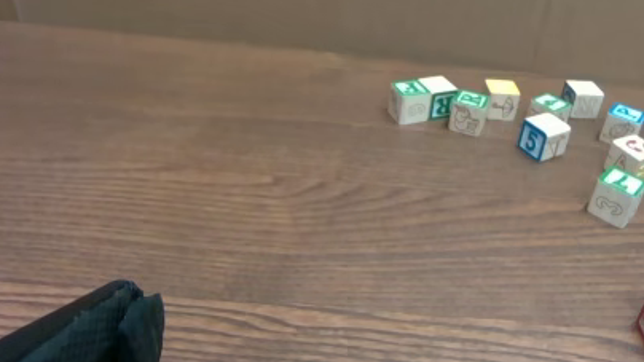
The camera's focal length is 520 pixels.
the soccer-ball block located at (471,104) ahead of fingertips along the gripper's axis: 14 in.
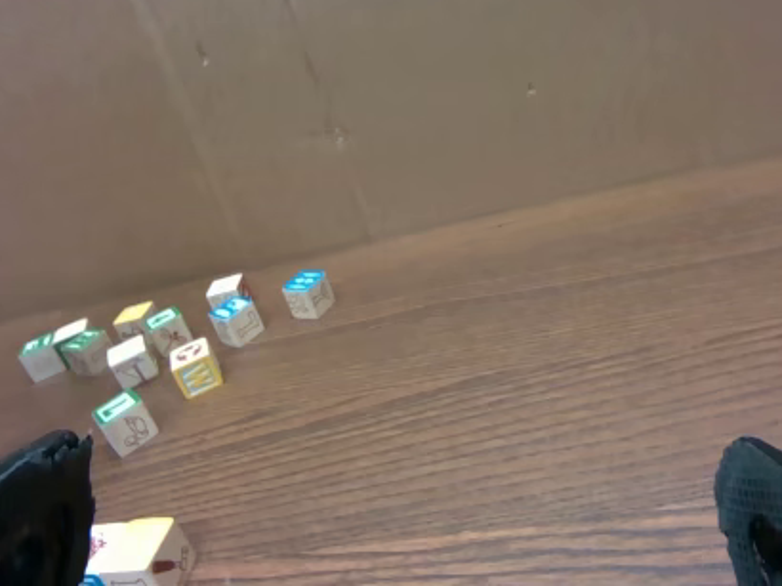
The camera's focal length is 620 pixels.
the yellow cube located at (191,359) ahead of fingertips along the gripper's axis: 13 in.
